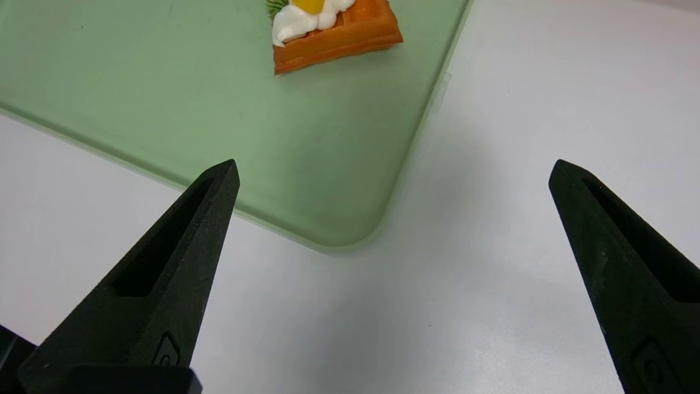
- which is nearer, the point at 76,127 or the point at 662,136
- the point at 662,136
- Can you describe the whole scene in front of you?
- A light green tray with a raised rim and rounded corner lies on a white surface. On it, near the top edge of the view, is a brown waffle-like item with white and yellow on top, partly cut off. Two dark gripper fingers reach in from the lower left and right, with nothing held between them.
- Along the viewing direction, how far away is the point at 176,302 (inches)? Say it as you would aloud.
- three inches
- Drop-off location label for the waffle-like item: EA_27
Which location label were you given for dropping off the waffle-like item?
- EA_27
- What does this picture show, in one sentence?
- It shows an open dark gripper above a white surface, with a green tray holding a waffle-like item topped with white and yellow.
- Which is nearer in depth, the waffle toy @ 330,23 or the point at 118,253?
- the waffle toy @ 330,23
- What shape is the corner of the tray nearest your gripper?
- Rounded
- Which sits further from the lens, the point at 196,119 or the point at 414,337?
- the point at 196,119
